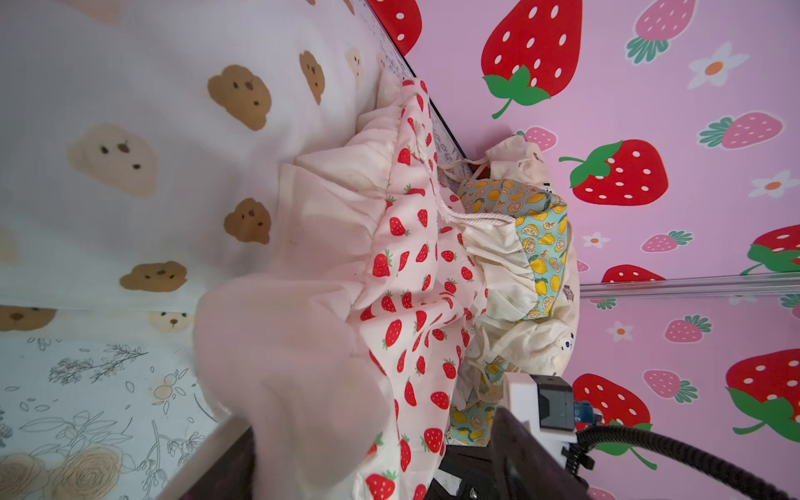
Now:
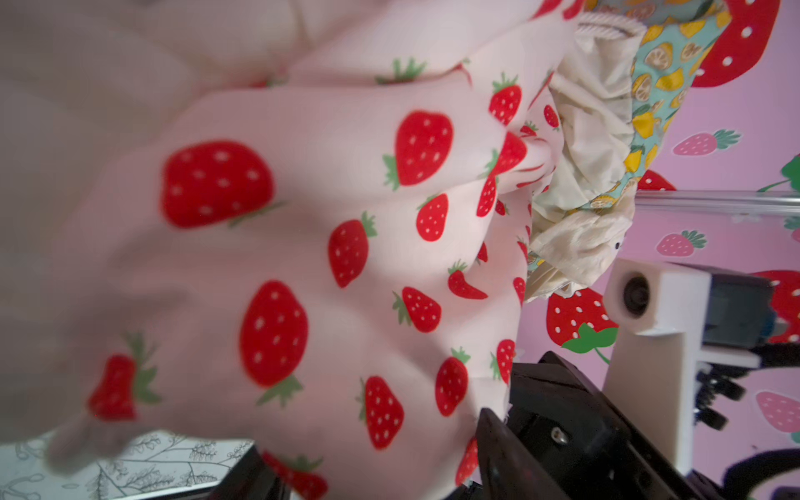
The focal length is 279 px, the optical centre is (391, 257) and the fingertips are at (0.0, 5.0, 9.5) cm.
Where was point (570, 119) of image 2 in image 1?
[485, 270]
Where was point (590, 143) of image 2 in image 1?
[502, 282]
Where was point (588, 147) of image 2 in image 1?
[502, 284]
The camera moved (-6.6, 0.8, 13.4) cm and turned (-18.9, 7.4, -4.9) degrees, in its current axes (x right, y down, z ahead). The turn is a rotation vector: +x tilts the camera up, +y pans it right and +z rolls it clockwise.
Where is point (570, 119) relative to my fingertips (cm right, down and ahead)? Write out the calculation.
In image 1: (485, 270)
Lens distortion: small
Corrected for the turn = (485, 270) rotated by (18.9, -7.4, 4.9) degrees = (451, 184)
Shift in x = 451 - 570 = -119 px
Pixels from centre = 451 - 391 = 60 px
Depth = (focal length * move right - pixels from centre * move ahead) / shift = (279 * (-6.6) - 60 * 13.4) / (-119) = (-1841.4 - 804) / (-119) = -2645.4 / (-119) = 22.2 cm
Right of the camera ≈ 14.3 cm
Down from the camera ≈ -10.3 cm
Offset = (right, down, depth) - fingertips = (14.3, -10.3, 22.2) - (0.0, 5.0, 9.5) = (14.3, -15.3, 12.7) cm
Between the fingers? no
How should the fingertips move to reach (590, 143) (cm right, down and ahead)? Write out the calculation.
In image 1: (502, 282)
Lens distortion: small
Corrected for the turn = (502, 282) rotated by (18.9, -7.4, 4.9) degrees = (465, 197)
Shift in x = 465 - 590 = -125 px
Pixels from centre = 465 - 391 = 74 px
Depth = (focal length * move right - pixels from centre * move ahead) / shift = (279 * (-6.6) - 74 * 13.4) / (-125) = (-1841.4 - 991.6) / (-125) = -2833 / (-125) = 22.7 cm
Right of the camera ≈ 16.3 cm
Down from the camera ≈ -8.7 cm
Offset = (right, down, depth) - fingertips = (16.3, -8.7, 22.7) - (0.0, 5.0, 9.5) = (16.3, -13.7, 13.2) cm
Between the fingers? no
